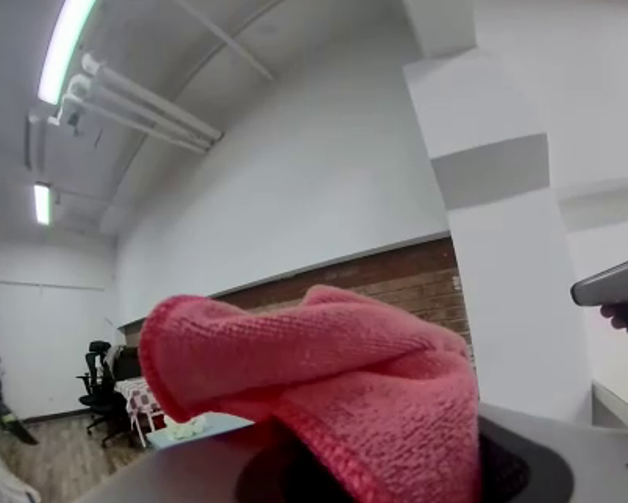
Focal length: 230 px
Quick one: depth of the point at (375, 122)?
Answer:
109.2 cm
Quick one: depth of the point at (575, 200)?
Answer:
57.4 cm
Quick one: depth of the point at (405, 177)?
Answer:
94.7 cm
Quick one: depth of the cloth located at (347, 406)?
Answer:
6.1 cm
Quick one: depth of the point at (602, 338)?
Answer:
40.7 cm
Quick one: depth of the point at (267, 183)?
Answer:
144.6 cm
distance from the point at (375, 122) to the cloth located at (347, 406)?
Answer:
127.1 cm
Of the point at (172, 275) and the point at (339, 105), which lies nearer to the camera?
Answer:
The point at (339, 105)
